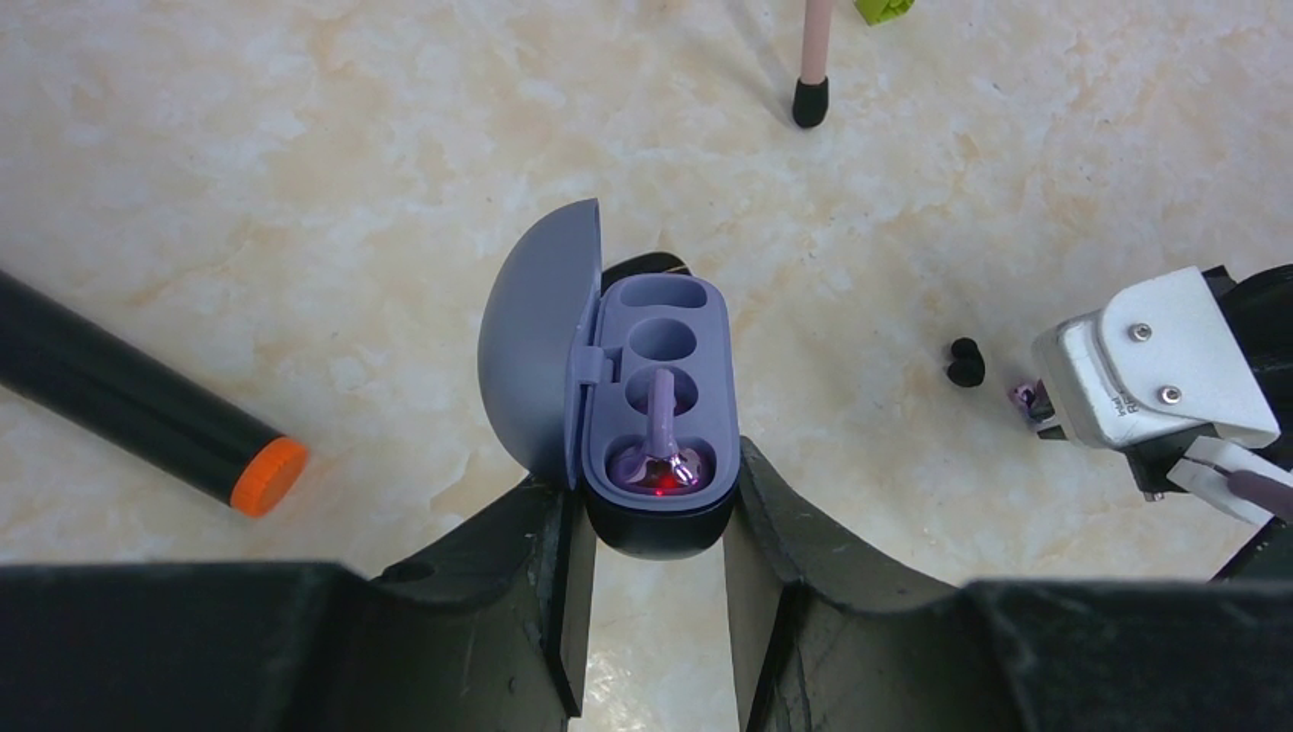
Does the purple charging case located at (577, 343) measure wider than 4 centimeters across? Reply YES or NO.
YES

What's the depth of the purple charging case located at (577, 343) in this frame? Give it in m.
Approximately 0.107 meters

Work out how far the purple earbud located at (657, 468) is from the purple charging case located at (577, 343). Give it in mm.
Approximately 24 millimeters

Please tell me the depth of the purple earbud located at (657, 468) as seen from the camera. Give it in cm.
Approximately 10.7 centimeters

